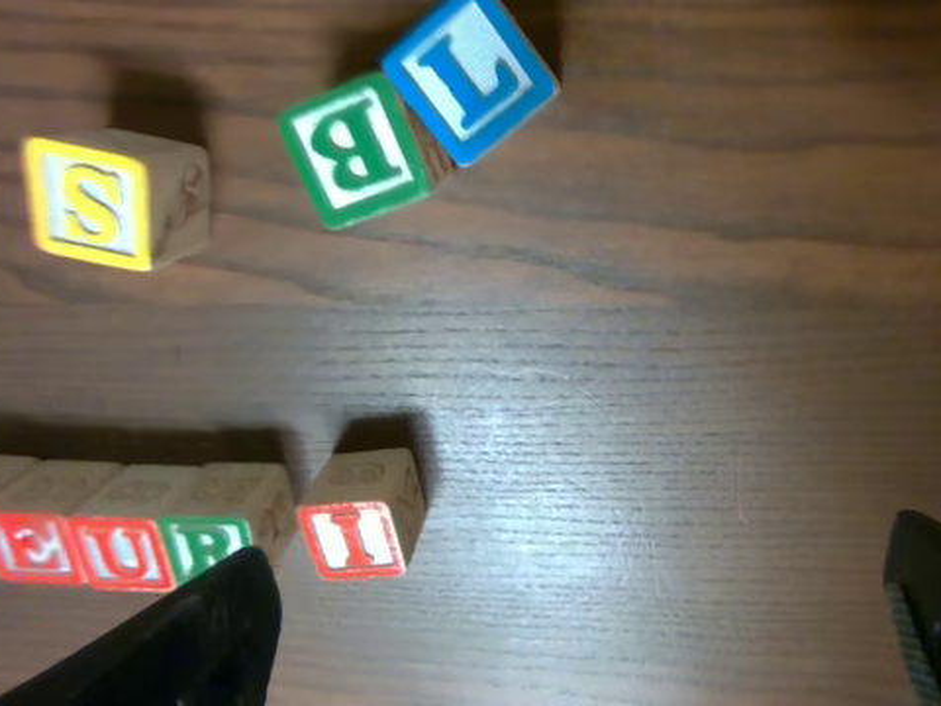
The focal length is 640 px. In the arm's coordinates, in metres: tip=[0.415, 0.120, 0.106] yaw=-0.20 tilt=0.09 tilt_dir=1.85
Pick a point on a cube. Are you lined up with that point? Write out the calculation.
Cube: at (116, 179)
Spot straight below the gripper: (577, 337)
Gap right in the image: about -0.115 m
Gap up in the image: about 0.051 m
Image right, in the arm's axes = (cos(yaw), sin(yaw)) = (cos(-0.20), sin(-0.20)) = (0.980, -0.199)
Image up, in the arm's axes = (-sin(yaw), cos(yaw)) = (0.199, 0.980)
Move = gap right * image right + gap up * image up = -0.115 * (0.980, -0.199) + 0.051 * (0.199, 0.980) = (-0.103, 0.073) m
New position = tip + move = (0.415, 0.120) + (-0.103, 0.073) = (0.312, 0.193) m
Distance to move = sqrt((-0.103)^2 + 0.073^2) = 0.126 m
Lined up (within 0.02 m)? 0.126 >= 0.02, so no
